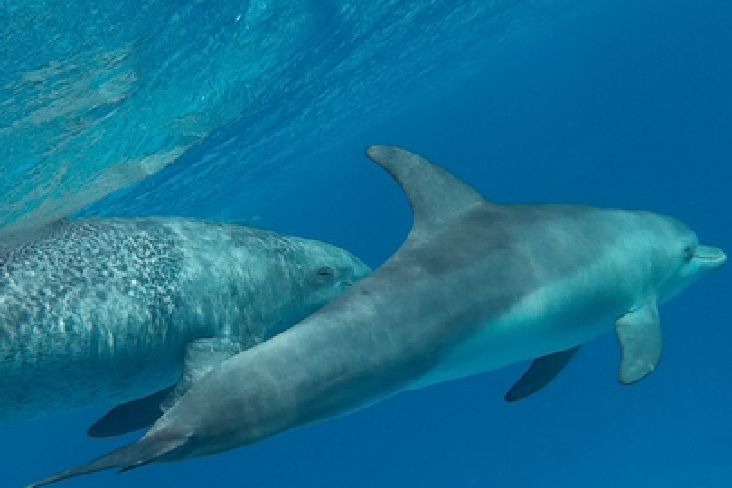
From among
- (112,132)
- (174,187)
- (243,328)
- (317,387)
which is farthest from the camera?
(174,187)

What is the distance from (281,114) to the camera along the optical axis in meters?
28.1

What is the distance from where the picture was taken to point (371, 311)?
4.10 meters

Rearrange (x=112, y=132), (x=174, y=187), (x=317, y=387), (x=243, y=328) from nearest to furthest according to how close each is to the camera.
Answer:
1. (x=317, y=387)
2. (x=243, y=328)
3. (x=112, y=132)
4. (x=174, y=187)

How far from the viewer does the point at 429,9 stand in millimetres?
26503

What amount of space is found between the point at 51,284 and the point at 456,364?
9.08 feet

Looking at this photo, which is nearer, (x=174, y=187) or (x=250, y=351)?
(x=250, y=351)

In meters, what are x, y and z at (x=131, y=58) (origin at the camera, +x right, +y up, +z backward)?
(-4.64, 3.63, -16.30)

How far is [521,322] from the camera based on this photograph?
5.10 meters

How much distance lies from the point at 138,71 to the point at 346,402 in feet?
48.1

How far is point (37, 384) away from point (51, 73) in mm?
10710

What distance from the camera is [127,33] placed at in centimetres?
1516

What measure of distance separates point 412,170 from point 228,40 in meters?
14.3

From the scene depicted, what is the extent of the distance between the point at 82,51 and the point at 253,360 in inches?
493

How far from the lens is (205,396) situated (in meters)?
3.48

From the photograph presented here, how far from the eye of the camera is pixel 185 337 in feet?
18.9

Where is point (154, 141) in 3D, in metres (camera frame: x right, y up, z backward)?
(-5.72, 2.73, -22.21)

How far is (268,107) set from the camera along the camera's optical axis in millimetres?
26173

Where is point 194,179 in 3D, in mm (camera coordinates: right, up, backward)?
(-6075, 2237, -29016)

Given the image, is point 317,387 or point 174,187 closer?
point 317,387

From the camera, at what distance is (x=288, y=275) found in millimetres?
6445

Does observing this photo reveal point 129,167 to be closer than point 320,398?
No

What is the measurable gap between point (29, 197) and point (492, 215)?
17.1 m
